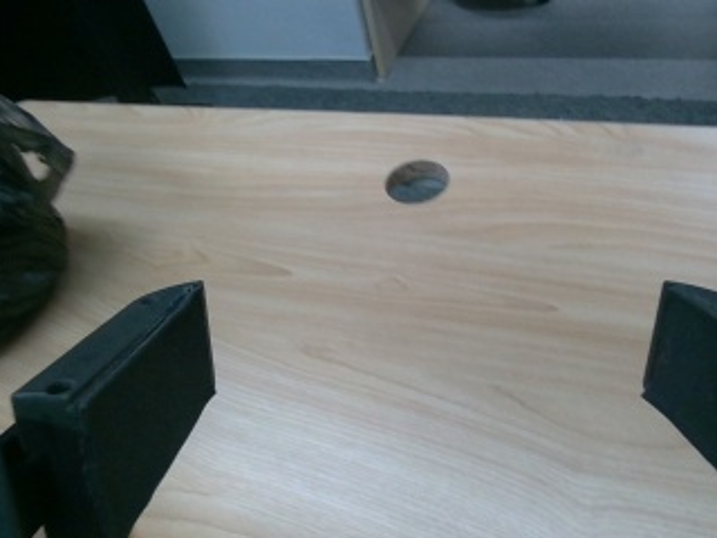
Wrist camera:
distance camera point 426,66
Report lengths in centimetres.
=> around 160.8 cm
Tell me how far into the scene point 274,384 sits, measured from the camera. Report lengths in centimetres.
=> around 29.0 cm
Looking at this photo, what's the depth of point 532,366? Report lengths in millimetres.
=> around 260 mm
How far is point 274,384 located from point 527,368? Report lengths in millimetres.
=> around 145 mm
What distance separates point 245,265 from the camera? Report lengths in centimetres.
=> around 35.7 cm
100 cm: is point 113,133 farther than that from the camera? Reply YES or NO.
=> NO
